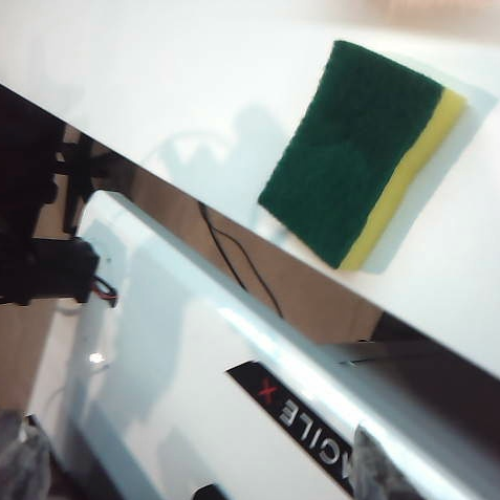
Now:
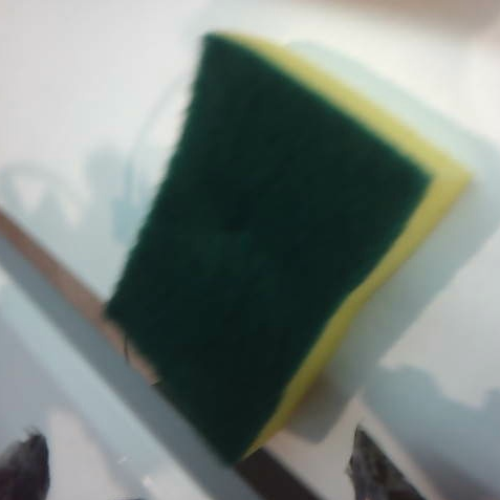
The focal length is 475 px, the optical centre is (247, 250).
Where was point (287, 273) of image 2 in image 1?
[371, 152]
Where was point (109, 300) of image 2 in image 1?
[260, 193]
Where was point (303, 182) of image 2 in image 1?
[383, 103]
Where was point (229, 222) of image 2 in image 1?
[339, 134]
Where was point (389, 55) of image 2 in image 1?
[427, 51]
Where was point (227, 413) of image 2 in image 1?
[331, 239]
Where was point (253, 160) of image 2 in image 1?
[356, 98]
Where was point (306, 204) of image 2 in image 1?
[384, 114]
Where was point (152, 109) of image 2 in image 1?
[287, 95]
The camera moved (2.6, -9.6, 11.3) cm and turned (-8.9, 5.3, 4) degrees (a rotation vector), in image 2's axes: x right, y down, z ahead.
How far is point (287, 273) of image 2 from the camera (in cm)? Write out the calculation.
In image 1: (371, 152)
Lens distortion: small
Without the rotation = (371, 152) rotated by (8.9, -5.3, -4) degrees = (320, 67)
Shift in y = 67 - 273 = -206 px
Pixels from centre = 67 - 250 = -183 px
Depth = (focal length * move down - pixels from centre * move ahead) / shift = (475 * (-9.6) - (-183) * 11.3) / (-206) = (-4560 - (-2067.9)) / (-206) = -2492.1 / (-206) = 12.1 cm
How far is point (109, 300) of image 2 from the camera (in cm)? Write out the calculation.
In image 1: (260, 193)
Lens distortion: small
Without the rotation = (260, 193) rotated by (8.9, -5.3, -4) degrees = (209, 117)
Shift in y = 117 - 300 = -183 px
Pixels from centre = 117 - 250 = -133 px
Depth = (focal length * move down - pixels from centre * move ahead) / shift = (475 * (-9.6) - (-133) * 11.3) / (-183) = (-4560 - (-1502.9)) / (-183) = -3057.1 / (-183) = 16.7 cm
